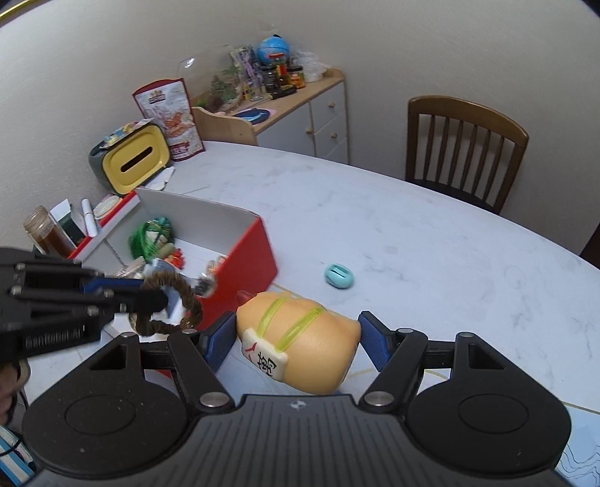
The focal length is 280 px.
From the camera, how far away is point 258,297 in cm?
14.2

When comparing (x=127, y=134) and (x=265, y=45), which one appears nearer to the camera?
(x=127, y=134)

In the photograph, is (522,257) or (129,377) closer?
(129,377)

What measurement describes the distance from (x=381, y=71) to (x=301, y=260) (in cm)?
91.9

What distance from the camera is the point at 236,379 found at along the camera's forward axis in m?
0.31

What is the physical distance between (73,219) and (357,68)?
110.1 centimetres

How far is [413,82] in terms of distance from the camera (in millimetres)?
866

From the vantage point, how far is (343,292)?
370mm

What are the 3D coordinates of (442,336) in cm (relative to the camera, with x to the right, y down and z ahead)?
(18.1, 10.9, 30.4)

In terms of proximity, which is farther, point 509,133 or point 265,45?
point 265,45

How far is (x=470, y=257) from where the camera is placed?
37.4 centimetres

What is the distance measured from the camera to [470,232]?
40.4 cm

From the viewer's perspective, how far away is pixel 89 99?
529mm

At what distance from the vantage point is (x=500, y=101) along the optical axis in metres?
0.71

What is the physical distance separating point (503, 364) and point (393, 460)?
0.05 m

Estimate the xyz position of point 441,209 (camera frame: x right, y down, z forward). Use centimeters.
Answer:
(25.7, -7.1, 44.9)

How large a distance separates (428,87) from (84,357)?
4.141ft

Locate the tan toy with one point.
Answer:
[300,345]
